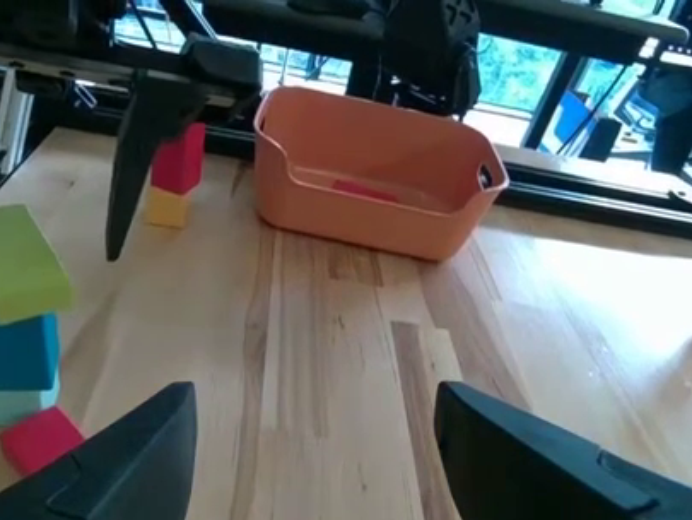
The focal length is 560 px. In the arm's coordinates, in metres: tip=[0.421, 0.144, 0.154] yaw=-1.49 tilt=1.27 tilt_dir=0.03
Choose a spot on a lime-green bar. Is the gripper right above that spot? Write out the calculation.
Lime-green bar: at (11, 255)
Where the gripper would land: below the picture
Gap right in the picture ≈ -0.107 m
Gap up in the picture ≈ 0.112 m
Picture right, in the arm's axes = (cos(yaw), sin(yaw)) = (cos(-1.49), sin(-1.49)) = (0.081, -0.997)
Picture up, in the arm's axes = (-sin(yaw), cos(yaw)) = (0.997, 0.081)
Move = gap right × picture right + gap up × picture up = -0.107 × (0.081, -0.997) + 0.112 × (0.997, 0.081) = (0.103, 0.116) m
New position = tip + move = (0.421, 0.144) + (0.103, 0.116) = (0.524, 0.260) m
Length of the move = √(0.103² + 0.116²) = 0.155 m
Lined up (within 0.02 m)? 0.155 ≥ 0.02, so no
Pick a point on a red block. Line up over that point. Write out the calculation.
Red block: at (45, 437)
Where the gripper would land: below the picture
Gap right in the picture ≈ -0.098 m
Gap up in the picture ≈ 0.096 m
Picture right, in the arm's axes = (cos(yaw), sin(yaw)) = (cos(-1.49), sin(-1.49)) = (0.081, -0.997)
Picture up, in the arm's axes = (-sin(yaw), cos(yaw)) = (0.997, 0.081)
Move = gap right × picture right + gap up × picture up = -0.098 × (0.081, -0.997) + 0.096 × (0.997, 0.081) = (0.088, 0.105) m
New position = tip + move = (0.421, 0.144) + (0.088, 0.105) = (0.509, 0.249) m
Length of the move = √(0.088² + 0.105²) = 0.137 m
Lined up already (within 0.02 m)? 0.137 ≥ 0.02, so no
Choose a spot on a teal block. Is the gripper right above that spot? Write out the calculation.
Teal block: at (11, 404)
Where the gripper would land: below the picture
Gap right in the picture ≈ -0.117 m
Gap up in the picture ≈ 0.109 m
Picture right, in the arm's axes = (cos(yaw), sin(yaw)) = (cos(-1.49), sin(-1.49)) = (0.081, -0.997)
Picture up, in the arm's axes = (-sin(yaw), cos(yaw)) = (0.997, 0.081)
Move = gap right × picture right + gap up × picture up = -0.117 × (0.081, -0.997) + 0.109 × (0.997, 0.081) = (0.099, 0.125) m
New position = tip + move = (0.421, 0.144) + (0.099, 0.125) = (0.520, 0.269) m
Length of the move = √(0.099² + 0.125²) = 0.159 m
Lined up (within 0.02 m)? 0.159 ≥ 0.02, so no
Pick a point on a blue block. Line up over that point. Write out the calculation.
Blue block: at (17, 344)
Where the gripper would land: below the picture
Gap right in the picture ≈ -0.108 m
Gap up in the picture ≈ 0.106 m
Picture right, in the arm's axes = (cos(yaw), sin(yaw)) = (cos(-1.49), sin(-1.49)) = (0.081, -0.997)
Picture up, in the arm's axes = (-sin(yaw), cos(yaw)) = (0.997, 0.081)
Move = gap right × picture right + gap up × picture up = -0.108 × (0.081, -0.997) + 0.106 × (0.997, 0.081) = (0.097, 0.116) m
New position = tip + move = (0.421, 0.144) + (0.097, 0.116) = (0.518, 0.260) m
Length of the move = √(0.097² + 0.116²) = 0.151 m
Lined up already (within 0.02 m)? 0.151 ≥ 0.02, so no
